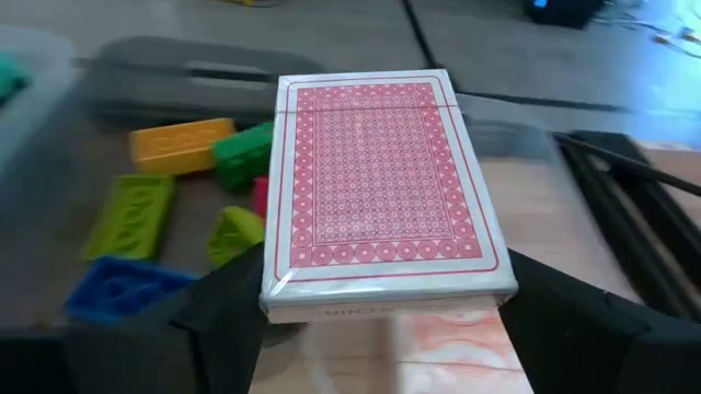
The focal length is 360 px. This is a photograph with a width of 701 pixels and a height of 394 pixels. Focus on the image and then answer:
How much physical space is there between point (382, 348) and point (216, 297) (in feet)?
0.51

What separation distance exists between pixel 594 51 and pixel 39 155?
3.32 meters

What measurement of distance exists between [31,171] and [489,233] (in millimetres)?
217

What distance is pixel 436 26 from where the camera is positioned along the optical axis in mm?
2519

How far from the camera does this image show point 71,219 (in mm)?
210

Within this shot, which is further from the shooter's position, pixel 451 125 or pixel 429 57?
pixel 429 57

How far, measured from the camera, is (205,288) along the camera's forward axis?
0.243 feet

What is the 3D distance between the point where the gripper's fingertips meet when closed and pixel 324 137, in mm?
44

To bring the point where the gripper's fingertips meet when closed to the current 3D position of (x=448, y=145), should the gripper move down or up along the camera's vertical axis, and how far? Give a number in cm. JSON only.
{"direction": "up", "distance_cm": 3.6}

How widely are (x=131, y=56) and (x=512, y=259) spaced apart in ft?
0.80

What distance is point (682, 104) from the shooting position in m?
2.29

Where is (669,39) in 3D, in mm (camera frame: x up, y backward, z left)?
(1326, -2958, -2663)

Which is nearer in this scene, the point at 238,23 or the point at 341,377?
the point at 341,377

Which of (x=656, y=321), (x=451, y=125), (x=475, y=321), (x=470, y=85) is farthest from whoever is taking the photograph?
(x=470, y=85)

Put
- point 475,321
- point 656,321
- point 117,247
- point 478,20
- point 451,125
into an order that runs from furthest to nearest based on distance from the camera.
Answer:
point 478,20 → point 117,247 → point 475,321 → point 451,125 → point 656,321

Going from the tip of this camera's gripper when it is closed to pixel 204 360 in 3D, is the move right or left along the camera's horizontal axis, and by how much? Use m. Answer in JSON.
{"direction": "left", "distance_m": 0.037}

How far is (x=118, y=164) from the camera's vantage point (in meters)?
0.24

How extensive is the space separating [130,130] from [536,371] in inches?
10.82

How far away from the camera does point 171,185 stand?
0.799ft

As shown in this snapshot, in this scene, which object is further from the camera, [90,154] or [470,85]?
[470,85]

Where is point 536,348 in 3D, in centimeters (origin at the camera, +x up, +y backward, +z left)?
(-3.5, -8.3, -4.3)

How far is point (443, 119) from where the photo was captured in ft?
0.40

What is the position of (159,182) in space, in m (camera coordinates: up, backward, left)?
(0.011, -0.239, 0.130)

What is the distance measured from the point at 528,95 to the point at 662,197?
2.05m

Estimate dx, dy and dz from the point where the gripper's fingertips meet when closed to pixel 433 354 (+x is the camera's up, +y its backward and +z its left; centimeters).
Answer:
(-5.5, -5.8, -2.8)

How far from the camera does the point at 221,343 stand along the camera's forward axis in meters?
0.07

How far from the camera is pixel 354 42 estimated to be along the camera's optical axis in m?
2.23
